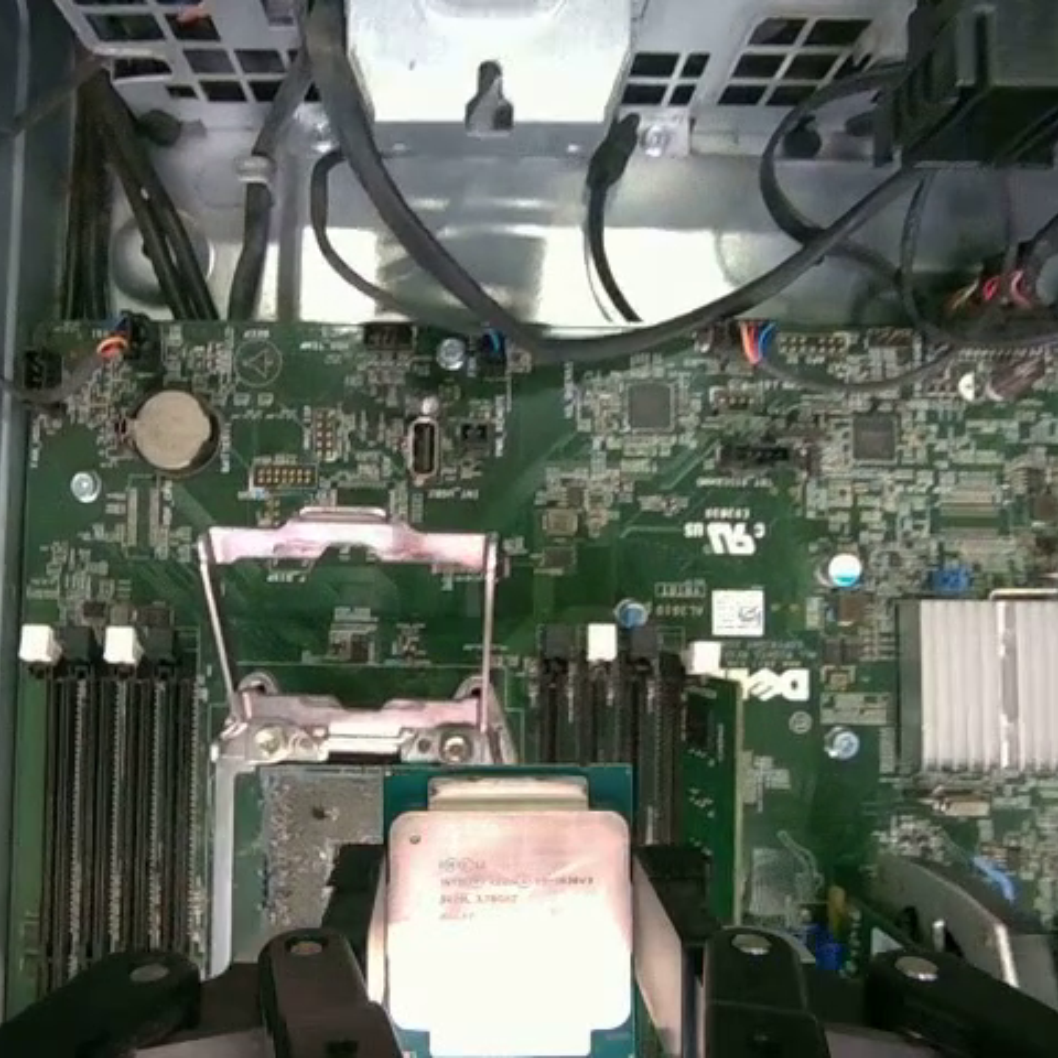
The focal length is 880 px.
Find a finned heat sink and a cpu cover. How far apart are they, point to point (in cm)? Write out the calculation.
Finned heat sink: pixel (997, 686), depth ≈ 20.9 cm
Cpu cover: pixel (349, 538), depth ≈ 22.3 cm
Offset in the image plane ≈ 16.2 cm
Depth offset = 22.3 - 20.9 = 1.4 cm
Distance = √(offset in the image plane² + depth offset²) = √(16.2² + 1.4²) = 16.3 cm
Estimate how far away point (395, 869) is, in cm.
15.3
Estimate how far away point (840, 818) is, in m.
0.22
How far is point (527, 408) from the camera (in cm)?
22.7
